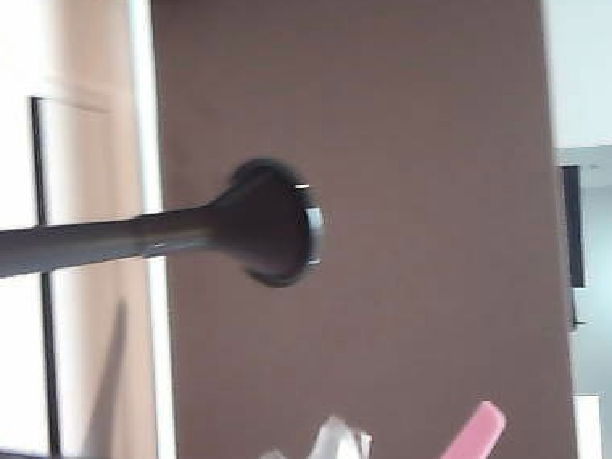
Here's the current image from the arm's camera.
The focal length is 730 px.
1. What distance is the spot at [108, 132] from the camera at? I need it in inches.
23.1 inches
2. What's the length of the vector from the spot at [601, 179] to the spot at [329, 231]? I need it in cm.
413.0 centimeters
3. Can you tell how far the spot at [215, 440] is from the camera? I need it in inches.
24.2 inches
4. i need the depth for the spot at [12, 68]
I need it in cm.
48.3 centimeters
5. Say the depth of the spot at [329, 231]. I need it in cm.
57.6 centimeters
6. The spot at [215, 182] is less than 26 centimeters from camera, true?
No
